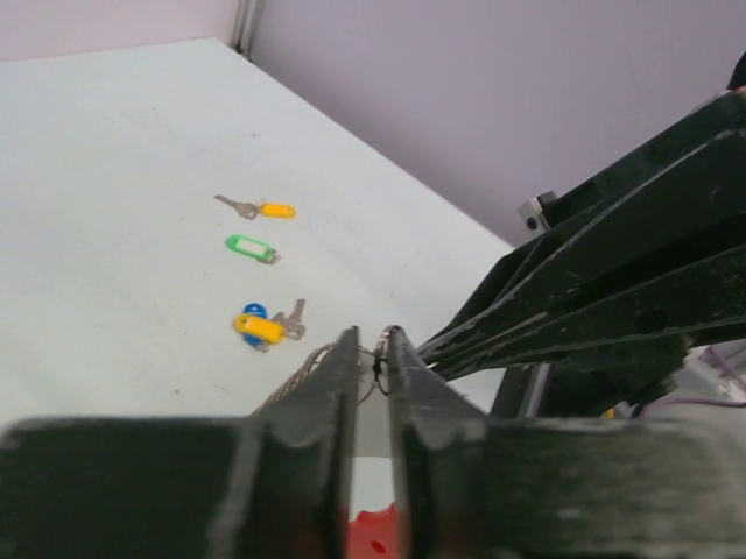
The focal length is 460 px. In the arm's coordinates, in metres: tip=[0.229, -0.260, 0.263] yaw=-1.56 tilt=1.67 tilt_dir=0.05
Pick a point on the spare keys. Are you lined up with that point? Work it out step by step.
Spare keys: at (266, 326)
Going straight down, the gripper lands at: (231, 551)
Error right in the picture ~ -0.011 m (as if seen from straight overhead; perspective puts the point's pixel right of the landing spot)
Error up in the picture ~ 0.189 m
Picture right, in the arm's axes = (cos(yaw), sin(yaw)) = (cos(-1.56), sin(-1.56)) = (0.011, -1.000)
Picture up, in the arm's axes = (-sin(yaw), cos(yaw)) = (1.000, 0.011)
Move = error right * picture right + error up * picture up = -0.011 * (0.011, -1.000) + 0.189 * (1.000, 0.011) = (0.189, 0.013) m
Goal = tip + move = (0.229, -0.260) + (0.189, 0.013) = (0.418, -0.247) m
Length of the move = sqrt(0.189**2 + 0.013**2) = 0.189 m
Lined up (within 0.02 m)? 0.189 >= 0.02, so no
